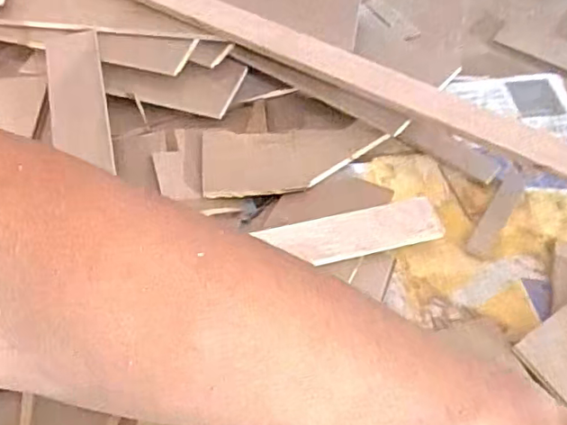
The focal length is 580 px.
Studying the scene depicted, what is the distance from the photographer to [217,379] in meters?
0.197

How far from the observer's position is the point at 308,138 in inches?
31.64

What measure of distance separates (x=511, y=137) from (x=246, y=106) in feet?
1.268

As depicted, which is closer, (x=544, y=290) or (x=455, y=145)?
(x=544, y=290)

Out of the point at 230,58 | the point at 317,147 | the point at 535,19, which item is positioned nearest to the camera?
the point at 317,147

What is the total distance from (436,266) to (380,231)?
0.082 meters

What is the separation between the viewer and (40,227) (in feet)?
0.581

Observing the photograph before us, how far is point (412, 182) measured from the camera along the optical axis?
81.0 cm

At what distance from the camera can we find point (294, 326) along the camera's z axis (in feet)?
0.687

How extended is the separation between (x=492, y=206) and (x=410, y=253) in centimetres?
15.7

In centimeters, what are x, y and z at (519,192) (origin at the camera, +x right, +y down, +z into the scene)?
(32.6, -2.8, 80.4)

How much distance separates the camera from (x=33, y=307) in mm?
182

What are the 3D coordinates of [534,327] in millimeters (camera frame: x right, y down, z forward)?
(279, 128, 647)

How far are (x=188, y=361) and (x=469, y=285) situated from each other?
1.843ft

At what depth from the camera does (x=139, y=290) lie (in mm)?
184

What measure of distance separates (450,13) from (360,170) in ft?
1.437

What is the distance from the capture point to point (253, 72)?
899 mm

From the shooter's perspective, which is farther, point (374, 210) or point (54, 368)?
point (374, 210)

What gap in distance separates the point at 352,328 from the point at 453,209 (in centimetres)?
59.7

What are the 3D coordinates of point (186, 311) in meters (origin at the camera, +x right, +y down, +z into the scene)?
(-0.031, 0.032, 0.189)

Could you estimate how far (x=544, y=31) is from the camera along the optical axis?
1056mm

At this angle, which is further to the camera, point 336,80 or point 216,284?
point 336,80

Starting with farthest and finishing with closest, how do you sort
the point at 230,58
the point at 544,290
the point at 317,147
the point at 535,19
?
the point at 535,19
the point at 230,58
the point at 317,147
the point at 544,290
